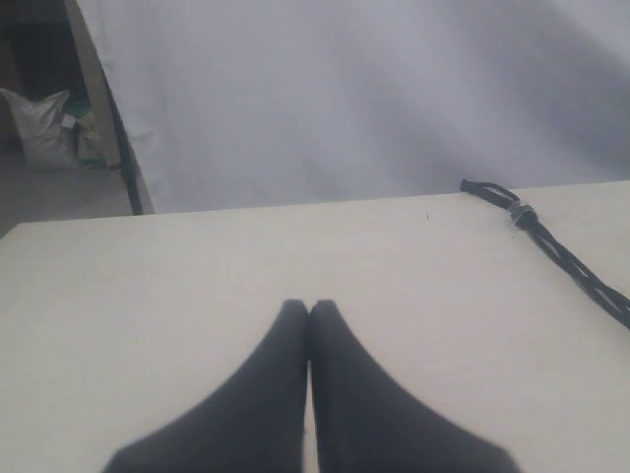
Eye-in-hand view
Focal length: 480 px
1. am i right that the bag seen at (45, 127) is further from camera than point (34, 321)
yep
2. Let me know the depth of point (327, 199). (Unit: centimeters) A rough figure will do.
102 cm
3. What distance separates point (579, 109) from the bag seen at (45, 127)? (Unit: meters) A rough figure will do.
1.84 m
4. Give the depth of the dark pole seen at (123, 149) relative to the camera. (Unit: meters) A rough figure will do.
0.96 m
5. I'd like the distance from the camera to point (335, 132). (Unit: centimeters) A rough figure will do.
97 cm
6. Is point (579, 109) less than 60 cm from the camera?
nope
